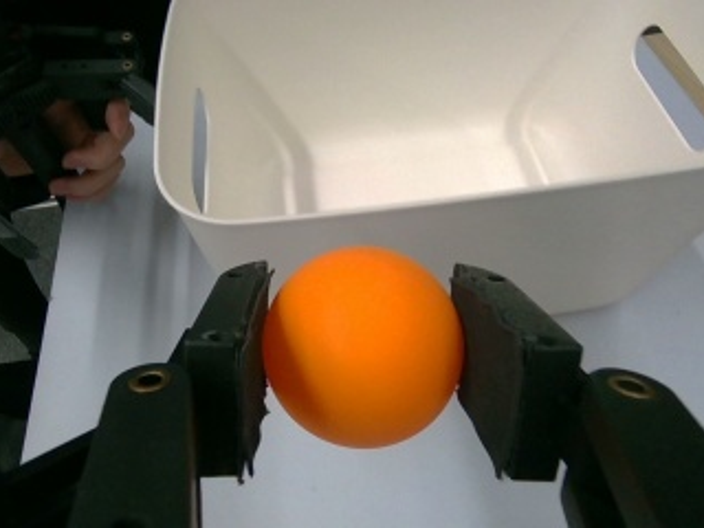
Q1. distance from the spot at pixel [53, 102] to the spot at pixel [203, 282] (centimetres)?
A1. The real-world distance between the spot at pixel [53, 102] and the spot at pixel [203, 282] is approximately 14.3 centimetres.

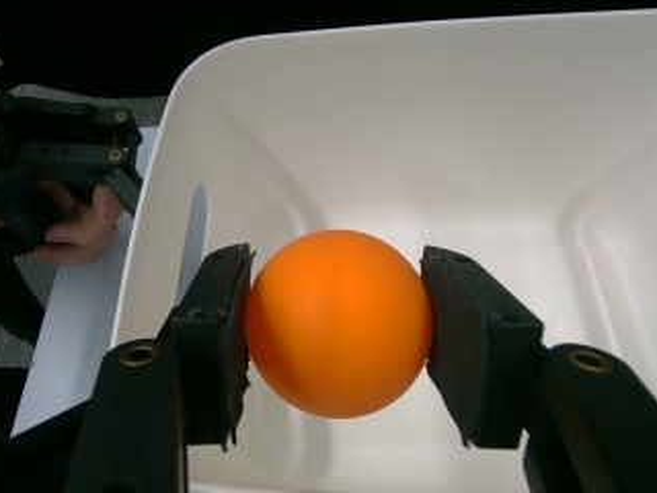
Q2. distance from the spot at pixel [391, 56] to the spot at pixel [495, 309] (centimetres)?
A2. The real-world distance between the spot at pixel [391, 56] and the spot at pixel [495, 309] is approximately 16.7 centimetres.

